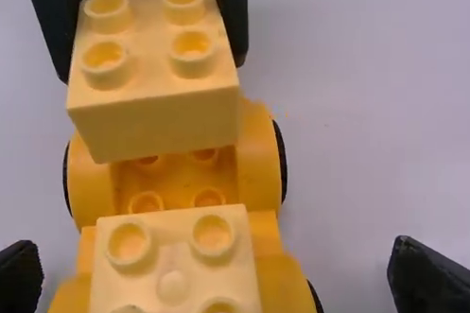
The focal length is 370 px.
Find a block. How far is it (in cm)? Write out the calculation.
Position in the image: (154, 88)
Edge pixels: (69, 82), (233, 61)
Size in pixels = √((233 - 69)² + (82 - 61)²) = 165 px
Actual size ≈ 3.4 cm
Distance = focal length × actual size / size in pixels = 370 × 3.4 / 165 = 7.6 cm
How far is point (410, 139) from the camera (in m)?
0.135
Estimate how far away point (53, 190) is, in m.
0.127
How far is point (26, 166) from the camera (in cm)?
13.3
